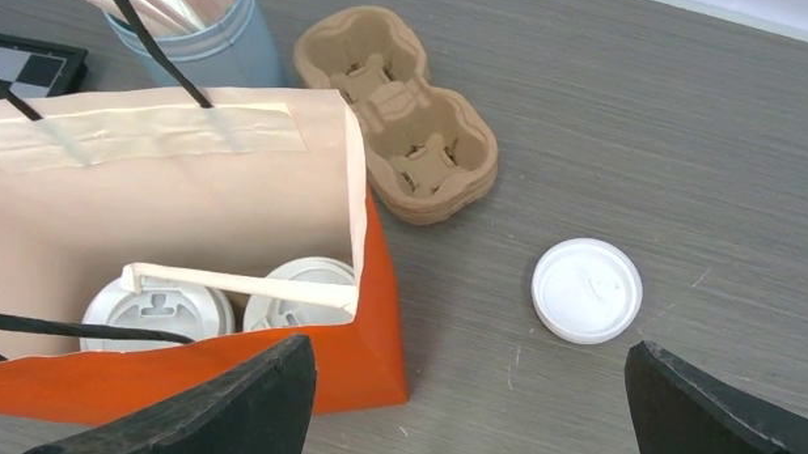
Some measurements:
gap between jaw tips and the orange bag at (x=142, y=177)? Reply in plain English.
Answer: The orange bag at (x=142, y=177) is located 0.252 meters from the end effector's fingertips.
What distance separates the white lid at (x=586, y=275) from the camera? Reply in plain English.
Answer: The camera sees the white lid at (x=586, y=275) at a depth of 0.492 meters.
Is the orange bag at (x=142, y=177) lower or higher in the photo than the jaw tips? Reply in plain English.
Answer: The orange bag at (x=142, y=177) is higher in the photo.
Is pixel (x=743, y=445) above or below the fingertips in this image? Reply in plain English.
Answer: Pixel (x=743, y=445) appears below the fingertips in the image.
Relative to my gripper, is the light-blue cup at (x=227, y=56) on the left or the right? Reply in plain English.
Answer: Aligning the TCP with the light-blue cup at (x=227, y=56) requires a shift to the left.
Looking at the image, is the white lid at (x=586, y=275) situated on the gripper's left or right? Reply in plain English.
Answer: To line up with the white lid at (x=586, y=275), the gripper must shift right.
